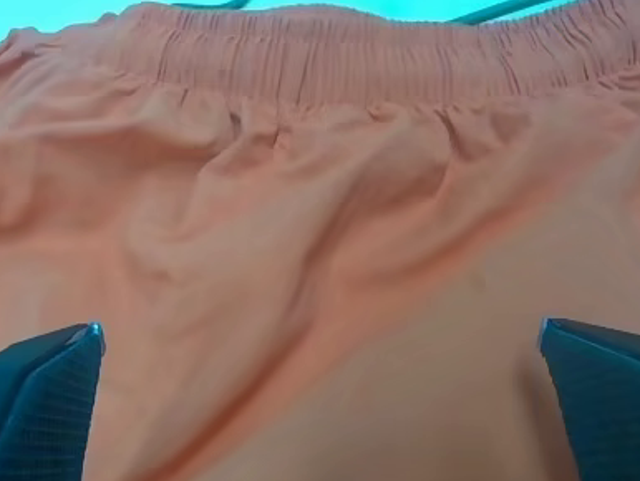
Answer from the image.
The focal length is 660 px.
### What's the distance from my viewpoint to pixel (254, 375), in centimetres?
Roughly 13.4 centimetres from the viewpoint.

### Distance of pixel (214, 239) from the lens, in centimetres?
Estimated at 15.9 centimetres.

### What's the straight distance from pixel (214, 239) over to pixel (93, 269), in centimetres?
roughly 3.4 centimetres

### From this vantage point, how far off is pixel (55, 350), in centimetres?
The depth is 8.3 centimetres.

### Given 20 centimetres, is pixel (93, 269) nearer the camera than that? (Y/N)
Y.

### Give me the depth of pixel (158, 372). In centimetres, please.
About 13.9 centimetres from the camera.

